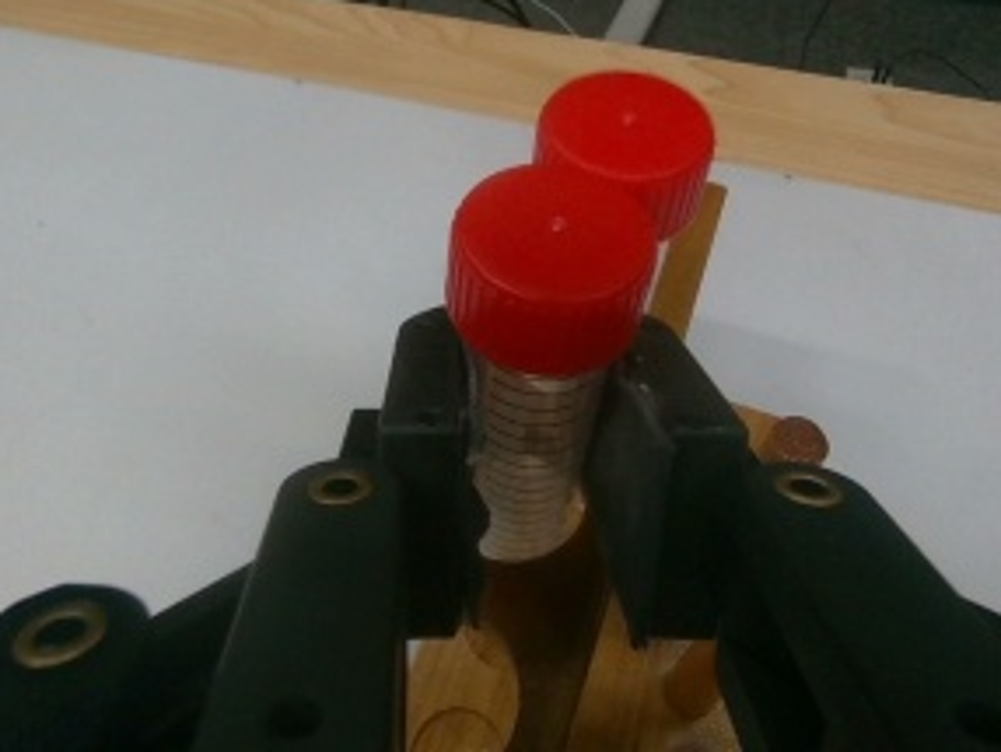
How wide is the bright red cap seen at (551,236), for grasping purposes?
1) 20 millimetres 2) 10 millimetres
1
